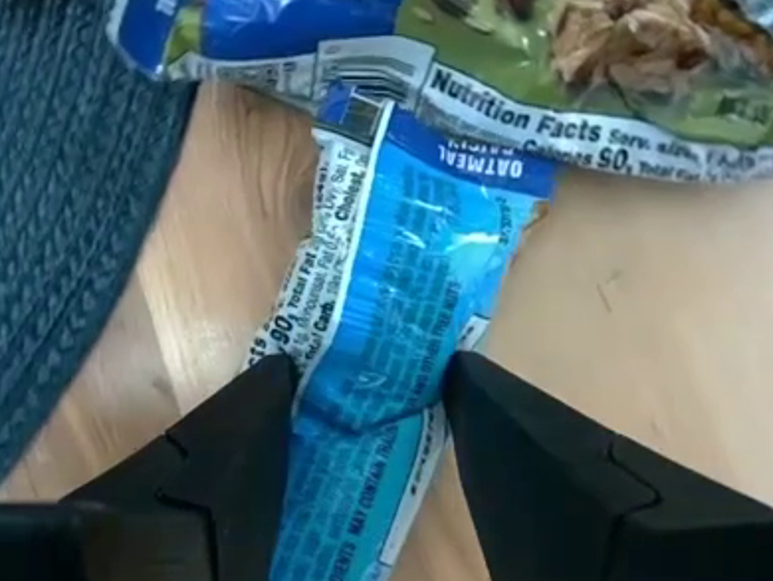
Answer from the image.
Which side of the green-wrapped bar at [548, 30], right or left as the camera sees it, would you poke so that it slides farther from the blue bar at [395, 288]?
Left
Imagine looking back at the camera from the far side of the scene. Would the blue bar at [395, 288] be on your left or right compared to the green-wrapped bar at [548, 30]?
Right
